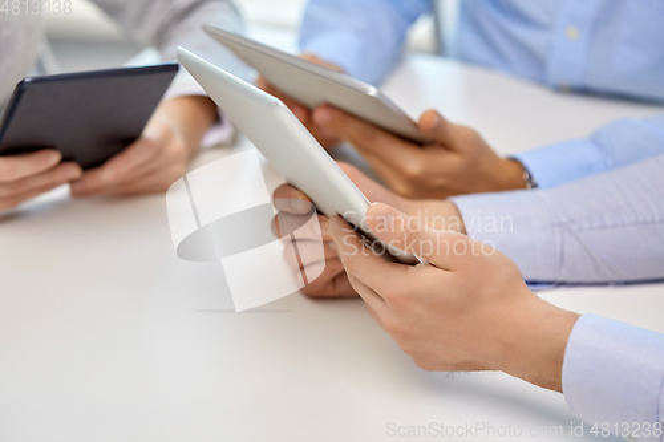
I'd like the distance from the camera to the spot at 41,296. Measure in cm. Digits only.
66.7

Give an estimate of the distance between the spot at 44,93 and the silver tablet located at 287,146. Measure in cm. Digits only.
25.2

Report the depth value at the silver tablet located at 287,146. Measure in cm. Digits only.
52.4

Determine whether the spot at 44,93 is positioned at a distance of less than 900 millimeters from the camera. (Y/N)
Y

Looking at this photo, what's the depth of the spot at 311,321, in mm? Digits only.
651

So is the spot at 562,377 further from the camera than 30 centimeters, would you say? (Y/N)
Y

